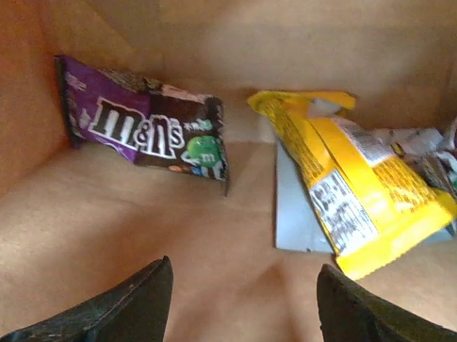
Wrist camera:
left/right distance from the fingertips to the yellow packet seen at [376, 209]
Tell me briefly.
About 6.4 cm to the right.
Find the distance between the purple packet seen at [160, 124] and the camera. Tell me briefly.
Depth: 21.1 cm.
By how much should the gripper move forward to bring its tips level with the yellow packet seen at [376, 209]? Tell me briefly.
Close to 4.0 cm.
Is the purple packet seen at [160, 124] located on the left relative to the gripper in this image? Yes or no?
yes
